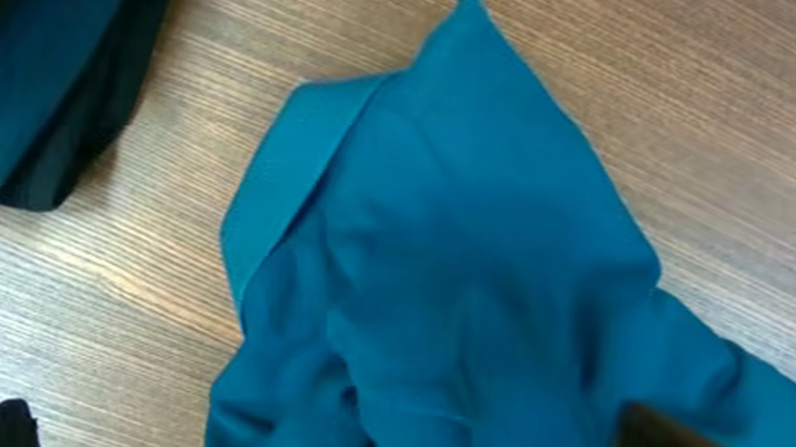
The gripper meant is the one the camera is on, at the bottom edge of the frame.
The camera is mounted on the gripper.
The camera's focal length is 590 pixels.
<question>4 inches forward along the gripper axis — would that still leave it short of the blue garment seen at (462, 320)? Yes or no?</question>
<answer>Yes.</answer>
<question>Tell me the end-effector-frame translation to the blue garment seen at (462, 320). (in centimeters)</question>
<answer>right 7 / down 10 / forward 17</answer>
